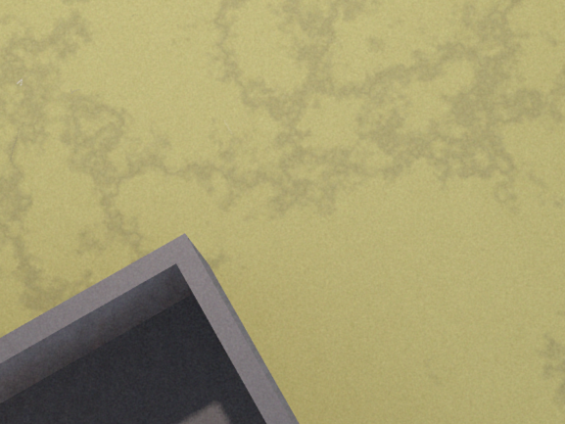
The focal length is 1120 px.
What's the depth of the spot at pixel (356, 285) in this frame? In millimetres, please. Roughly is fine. 565
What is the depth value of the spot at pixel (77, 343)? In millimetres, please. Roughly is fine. 506
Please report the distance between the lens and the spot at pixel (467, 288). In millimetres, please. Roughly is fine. 564
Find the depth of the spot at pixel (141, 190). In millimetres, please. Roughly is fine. 574
